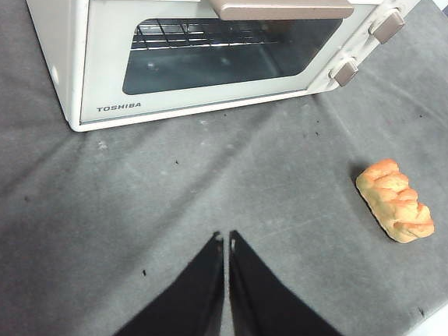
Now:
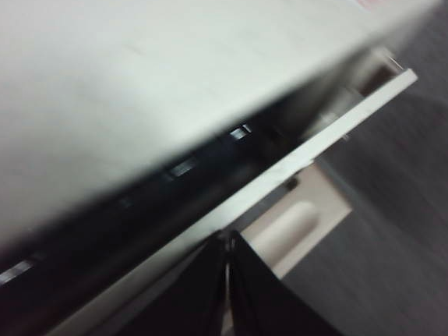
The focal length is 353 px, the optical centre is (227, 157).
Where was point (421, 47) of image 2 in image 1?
[413, 73]
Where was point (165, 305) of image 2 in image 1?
on the gripper
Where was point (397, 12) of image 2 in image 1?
out of view
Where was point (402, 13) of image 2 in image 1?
out of view
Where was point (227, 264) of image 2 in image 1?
on the gripper
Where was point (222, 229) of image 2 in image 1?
on the gripper
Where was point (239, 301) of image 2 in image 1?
on the gripper
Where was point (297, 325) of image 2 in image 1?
on the gripper
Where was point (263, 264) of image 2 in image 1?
on the gripper
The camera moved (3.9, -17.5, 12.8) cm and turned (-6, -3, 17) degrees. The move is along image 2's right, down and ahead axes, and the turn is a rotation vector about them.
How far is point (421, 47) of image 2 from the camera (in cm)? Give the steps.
Same point in image 1: (413, 73)
Lens distortion: small
With the camera's turn undone = (413, 73) rotated by (6, 3, -17) degrees = (404, -28)
Disparity in y = -28 − 47 = -75 px
Pixels from centre = -28 − 157 = -185 px
Depth = (focal length × move down − pixels from centre × move ahead) / disparity = (353 × (-17.5) − (-185) × 12.8) / (-75) = (-6177.5 − (-2368)) / (-75) = -3809.5 / (-75) = 50.8 cm
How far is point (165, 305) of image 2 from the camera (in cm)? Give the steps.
Same point in image 1: it moves with the camera, so can't triangulate
Depth by eye ≈ 7.6 cm
